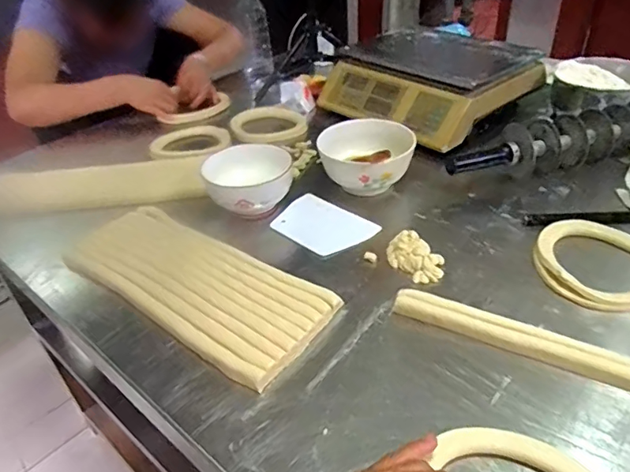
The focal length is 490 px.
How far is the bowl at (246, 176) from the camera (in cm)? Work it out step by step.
Opposite edges: (201, 177), (293, 177)
Actual size ≈ 14.0 cm
Size in pixels = 293 - 201 = 92 px
Depth = focal length · actual size / size in pixels = 490 · 14.0 / 92 = 74.6 cm
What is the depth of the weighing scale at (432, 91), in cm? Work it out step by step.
Opposite edges: (344, 48), (543, 84)
Actual size ≈ 41.4 cm
Size in pixels = √((543 - 344)² + (84 - 48)²) = 202 px
Depth = focal length · actual size / size in pixels = 490 · 41.4 / 202 = 100.4 cm
